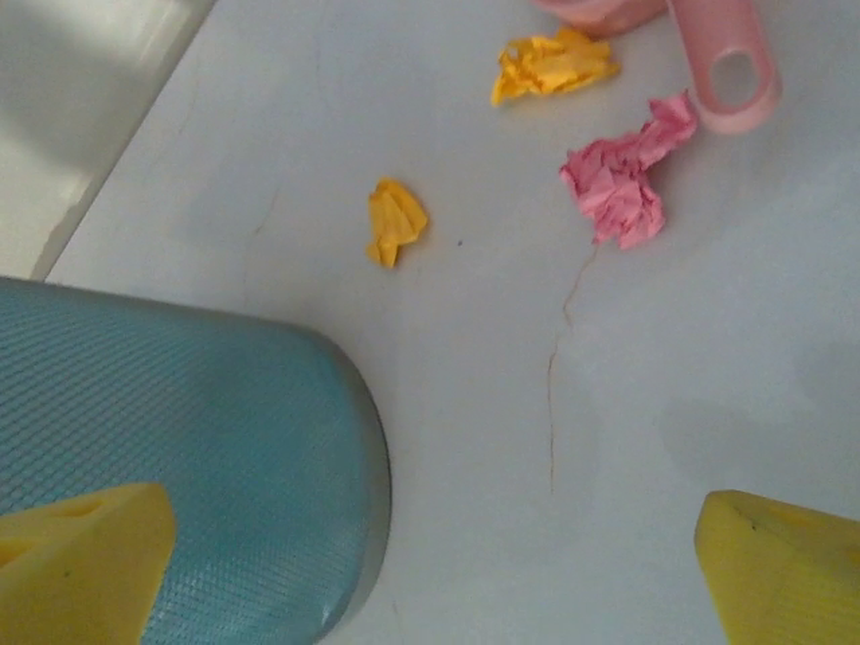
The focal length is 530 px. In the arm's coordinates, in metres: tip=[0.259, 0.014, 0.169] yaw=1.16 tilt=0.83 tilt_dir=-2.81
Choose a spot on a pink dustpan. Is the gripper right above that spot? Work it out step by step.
Pink dustpan: at (720, 30)
Where the gripper would land: (658, 437)
Gap right in the image ≈ 0.035 m
Gap up in the image ≈ 0.150 m
Image right, in the arm's axes = (cos(yaw), sin(yaw)) = (cos(1.16), sin(1.16)) = (0.399, 0.917)
Image up, in the arm's axes = (-sin(yaw), cos(yaw)) = (-0.917, 0.399)
Move = gap right * image right + gap up * image up = 0.035 * (0.399, 0.917) + 0.150 * (-0.917, 0.399) = (-0.124, 0.092) m
Target = tip + move = (0.259, 0.014) + (-0.124, 0.092) = (0.135, 0.106) m
Distance to move = sqrt((-0.124)^2 + 0.092^2) = 0.154 m
Lined up (within 0.02 m)? 0.154 >= 0.02, so no
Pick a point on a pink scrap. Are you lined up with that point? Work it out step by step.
Pink scrap: at (605, 175)
Where the gripper would land: (658, 437)
Gap right in the image ≈ -0.009 m
Gap up in the image ≈ 0.106 m
Image right, in the arm's axes = (cos(yaw), sin(yaw)) = (cos(1.16), sin(1.16)) = (0.399, 0.917)
Image up, in the arm's axes = (-sin(yaw), cos(yaw)) = (-0.917, 0.399)
Move = gap right * image right + gap up * image up = -0.009 * (0.399, 0.917) + 0.106 * (-0.917, 0.399) = (-0.101, 0.034) m
Target = tip + move = (0.259, 0.014) + (-0.101, 0.034) = (0.158, 0.048) m
Distance to move = sqrt((-0.101)^2 + 0.034^2) = 0.107 m
Lined up (within 0.02 m)? 0.107 >= 0.02, so no
